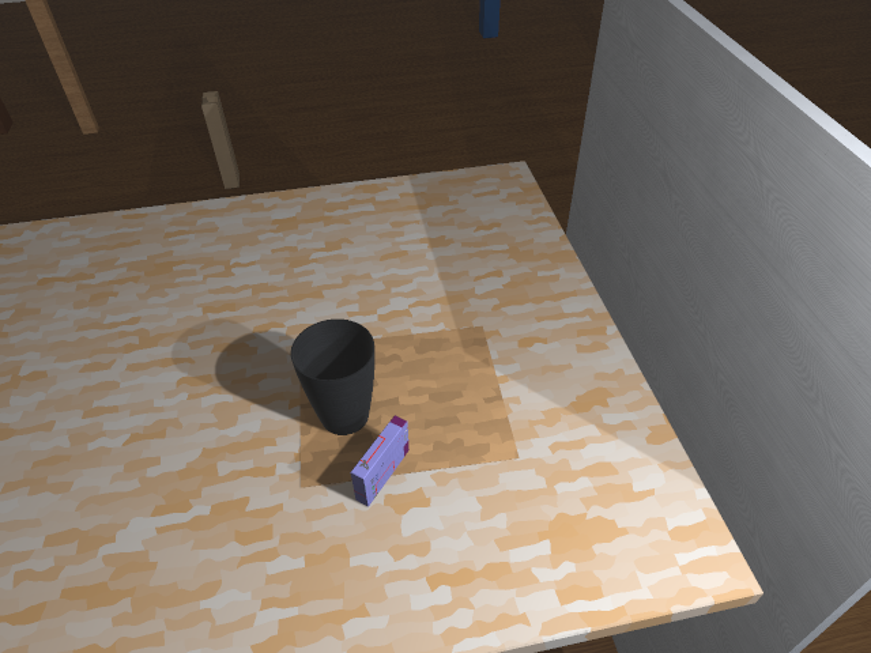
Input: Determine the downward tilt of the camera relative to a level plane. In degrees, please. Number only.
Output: 46
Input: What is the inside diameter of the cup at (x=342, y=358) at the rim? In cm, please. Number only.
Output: 9.2
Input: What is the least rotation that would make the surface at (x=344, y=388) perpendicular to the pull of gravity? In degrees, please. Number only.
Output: 85
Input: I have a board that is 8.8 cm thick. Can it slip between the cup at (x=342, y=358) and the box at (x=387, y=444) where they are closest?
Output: nope
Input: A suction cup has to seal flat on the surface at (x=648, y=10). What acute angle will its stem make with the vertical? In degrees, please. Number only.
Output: 90
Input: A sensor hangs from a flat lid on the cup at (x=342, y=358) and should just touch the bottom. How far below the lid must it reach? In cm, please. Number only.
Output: 12.0
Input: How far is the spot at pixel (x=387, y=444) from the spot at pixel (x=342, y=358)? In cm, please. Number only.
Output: 13.9
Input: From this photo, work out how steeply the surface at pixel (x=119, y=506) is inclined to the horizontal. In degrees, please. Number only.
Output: 0
